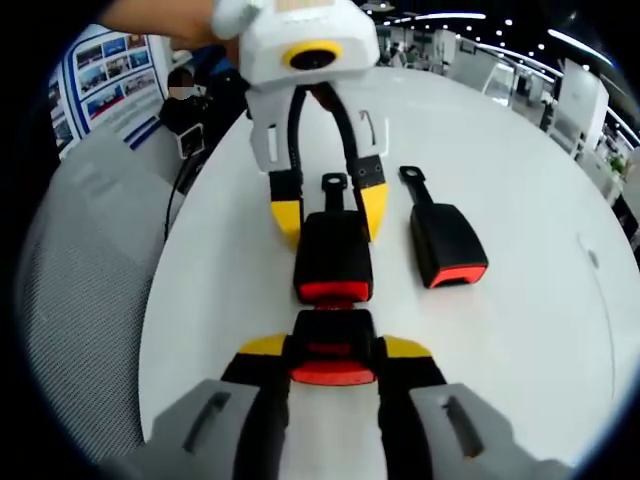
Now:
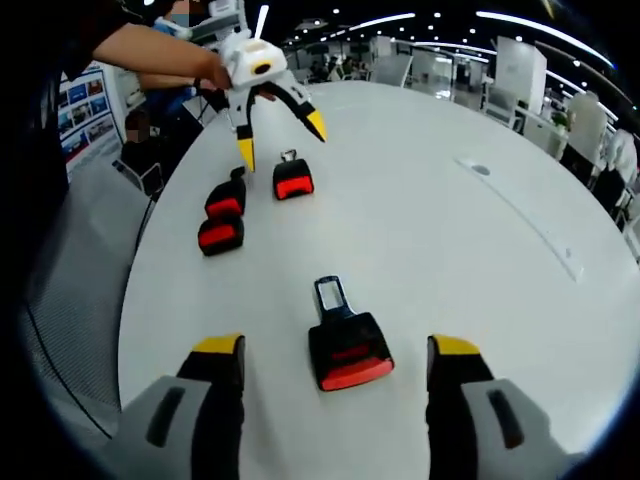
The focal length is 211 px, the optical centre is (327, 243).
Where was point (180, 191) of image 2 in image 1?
[223, 191]
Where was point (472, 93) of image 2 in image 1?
[530, 108]
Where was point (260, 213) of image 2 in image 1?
[391, 308]
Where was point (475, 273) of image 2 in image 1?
out of view
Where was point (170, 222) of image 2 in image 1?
[204, 257]
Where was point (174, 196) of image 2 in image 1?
[212, 198]
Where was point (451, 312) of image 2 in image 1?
out of view
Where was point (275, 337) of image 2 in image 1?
out of view
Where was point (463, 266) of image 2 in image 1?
out of view
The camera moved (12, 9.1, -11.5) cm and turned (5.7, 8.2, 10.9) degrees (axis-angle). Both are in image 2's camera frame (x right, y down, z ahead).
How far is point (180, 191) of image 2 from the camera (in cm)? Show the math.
In image 1: (223, 191)
Lens distortion: too large to triangulate
Estimated depth ≈ 34.3 cm
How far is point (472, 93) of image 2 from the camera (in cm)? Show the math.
In image 1: (530, 108)
Lens distortion: too large to triangulate
Estimated depth ≈ 318.1 cm
